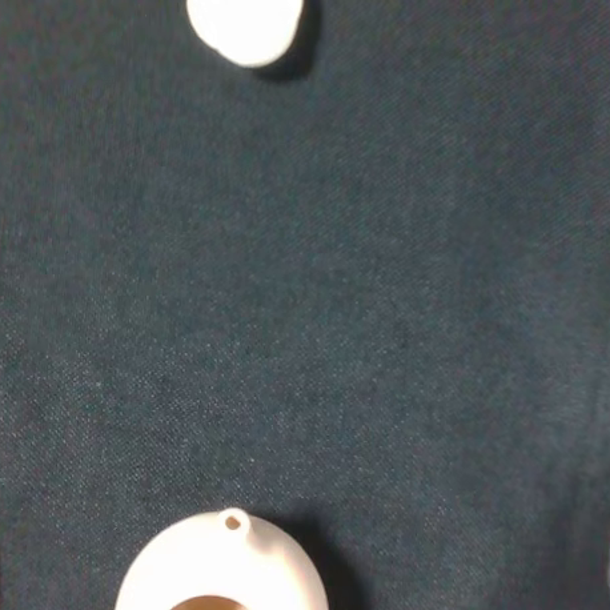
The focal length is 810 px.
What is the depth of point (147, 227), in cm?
36.0
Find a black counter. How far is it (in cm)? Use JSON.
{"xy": [454, 334], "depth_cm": 35.3}
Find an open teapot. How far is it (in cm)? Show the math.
Location: (221, 592)
Opposite edges: (127, 573), (317, 573)
Apparent size = 317 - 127 = 190 px
Physical size ~ 7.7 cm
Depth = focal length * physical size / apparent size = 810 * 7.7 / 190 = 32.8 cm
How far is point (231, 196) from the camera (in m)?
0.357
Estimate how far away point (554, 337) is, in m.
0.350
